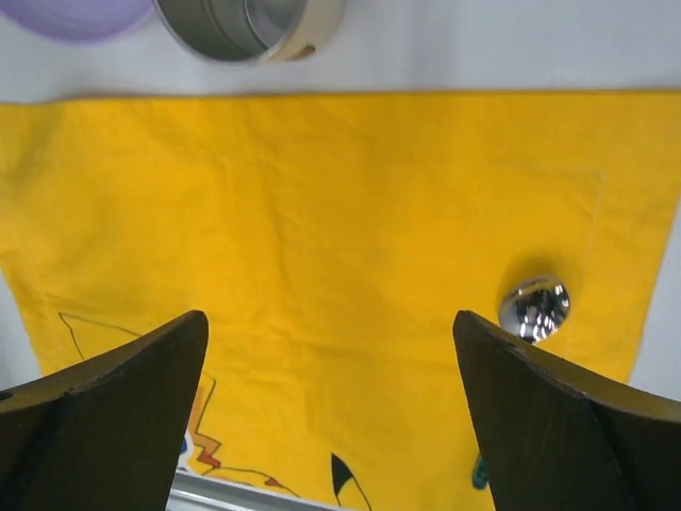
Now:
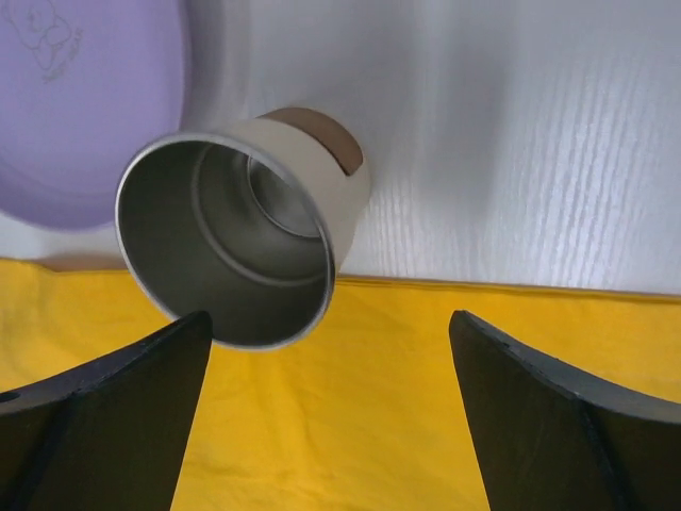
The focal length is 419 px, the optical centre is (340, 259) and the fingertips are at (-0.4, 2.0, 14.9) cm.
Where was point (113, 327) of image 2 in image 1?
[113, 161]
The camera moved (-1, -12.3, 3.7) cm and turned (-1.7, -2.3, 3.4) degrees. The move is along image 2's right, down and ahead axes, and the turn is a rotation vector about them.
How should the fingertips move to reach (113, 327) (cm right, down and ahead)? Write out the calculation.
In image 1: (113, 161)
Lens distortion: small
Corrected for the turn = (113, 161) rotated by (1.7, 2.3, -3.4) degrees = (127, 163)
Parallax in y = 163 - 327 = -164 px
Pixels from centre = 163 - 259 = -96 px
Depth = (focal length · move down - pixels from centre · move ahead) / parallax = (419 · (-12.3) - (-96) · 3.7) / (-164) = (-5153.7 - (-355.2)) / (-164) = -4798.5 / (-164) = 29.3 cm
Right of the camera ≈ -16.1 cm
Down from the camera ≈ 4.8 cm
Offset = (right, down, depth) - fingertips = (-16.1, 4.8, 29.3) - (-0.4, 2.0, 14.9) = (-15.7, 2.8, 14.4) cm
Would closing now pinch that exact spot? no
